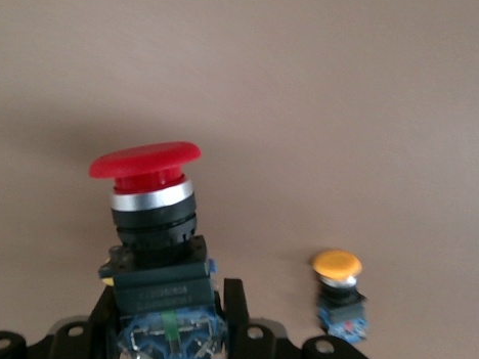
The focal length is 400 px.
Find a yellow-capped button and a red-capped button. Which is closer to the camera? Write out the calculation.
Yellow-capped button: at (335, 264), depth ≈ 36.0 cm
Red-capped button: at (150, 167), depth ≈ 13.4 cm
Compare the depths: 13.4 < 36.0
Closer to the camera: red-capped button
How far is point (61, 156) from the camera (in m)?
0.32
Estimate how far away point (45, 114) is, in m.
0.32
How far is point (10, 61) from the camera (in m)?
0.31
